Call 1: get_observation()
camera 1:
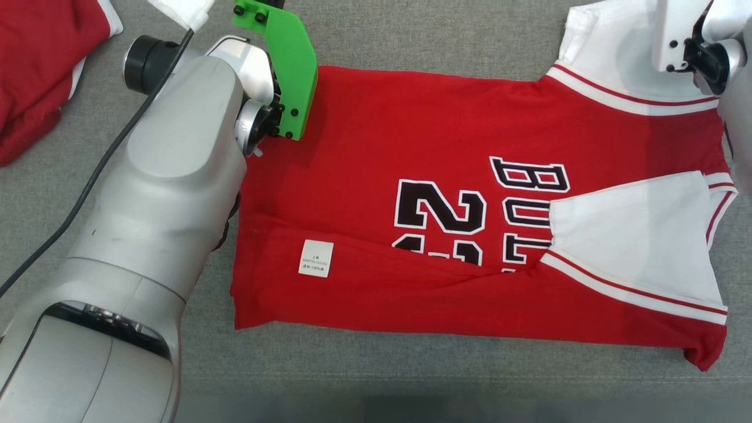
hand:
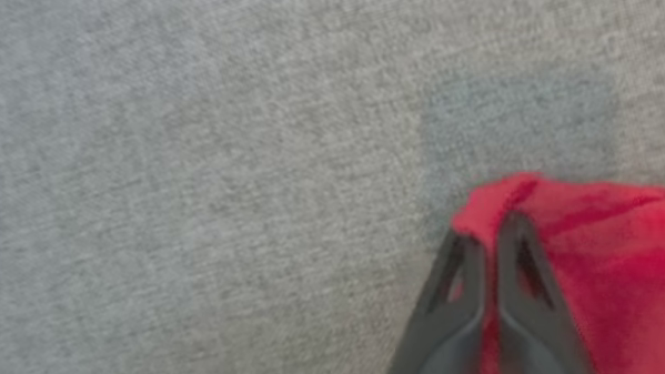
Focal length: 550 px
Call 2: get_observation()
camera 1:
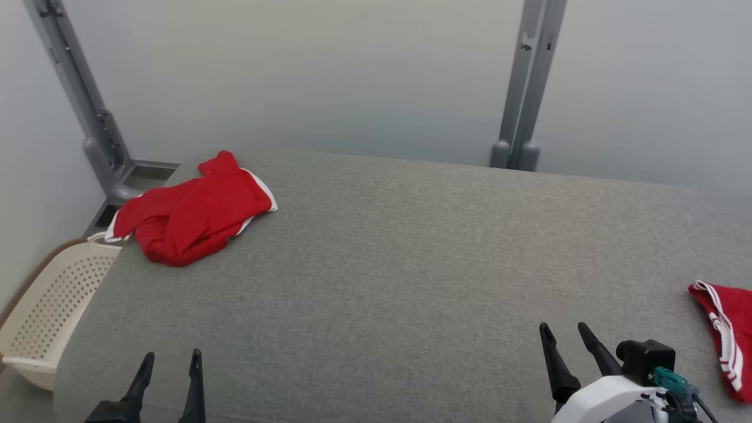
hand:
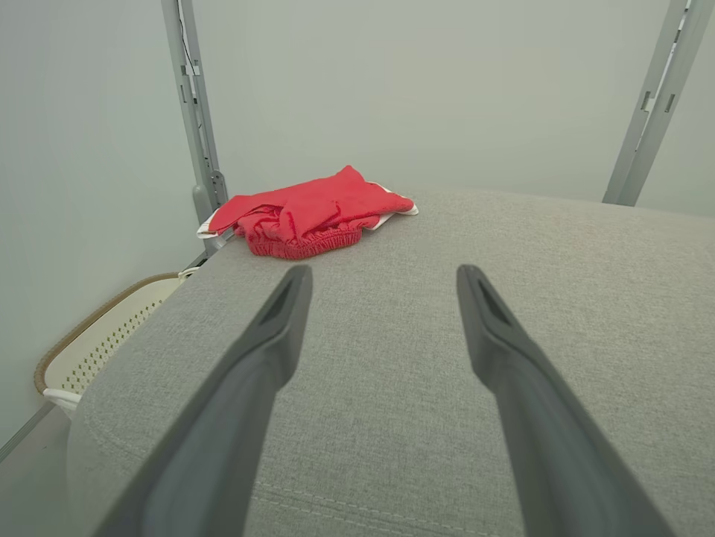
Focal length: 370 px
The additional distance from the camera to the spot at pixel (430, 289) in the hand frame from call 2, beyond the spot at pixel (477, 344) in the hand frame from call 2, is 9.6 inches.
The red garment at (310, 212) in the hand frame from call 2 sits 15.1 inches from the camera.
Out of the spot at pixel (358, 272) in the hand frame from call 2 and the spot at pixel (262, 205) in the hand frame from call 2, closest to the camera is the spot at pixel (358, 272) in the hand frame from call 2.
